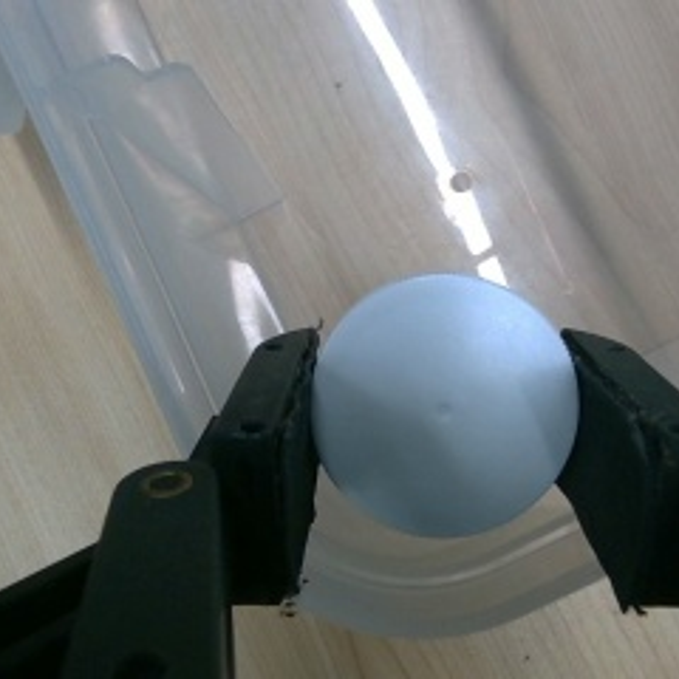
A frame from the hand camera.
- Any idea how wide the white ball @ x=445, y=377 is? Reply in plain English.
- The true width of the white ball @ x=445, y=377 is 3.8 cm.
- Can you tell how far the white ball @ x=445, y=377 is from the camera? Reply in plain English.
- The white ball @ x=445, y=377 appears at a camera distance of 8.6 cm.
